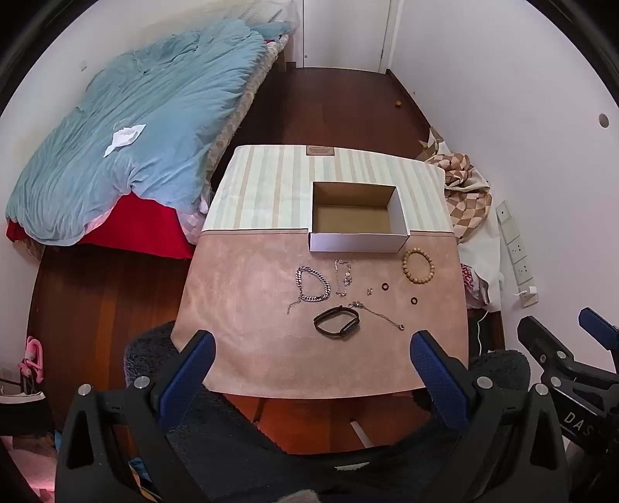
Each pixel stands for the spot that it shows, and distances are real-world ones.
The Euclidean distance from the spot at x=289, y=276 to the spot at x=233, y=430 measures 0.293 metres.
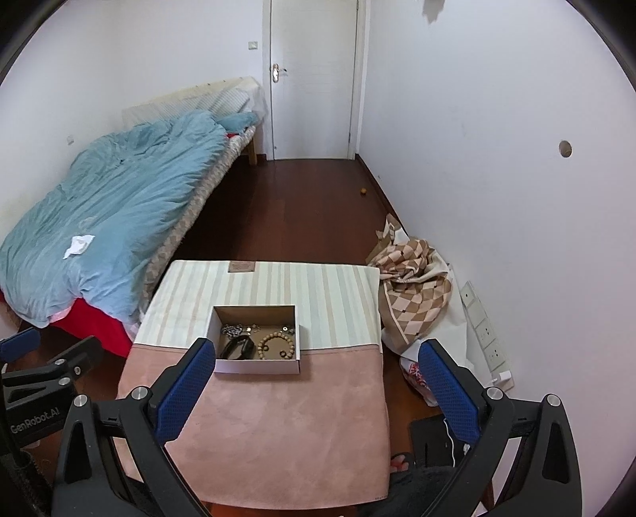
The Euclidean distance from the spot at x=370, y=328 to the spot at x=522, y=292 measures 0.488 metres.
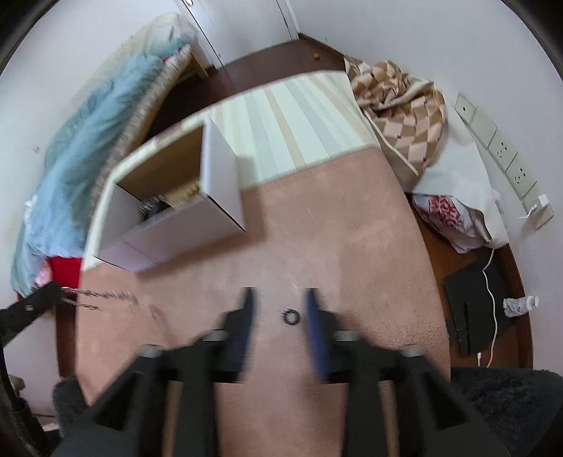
The Euclidean distance from the spot at x=410, y=193 to the spot at x=395, y=339 measures 0.562 metres.
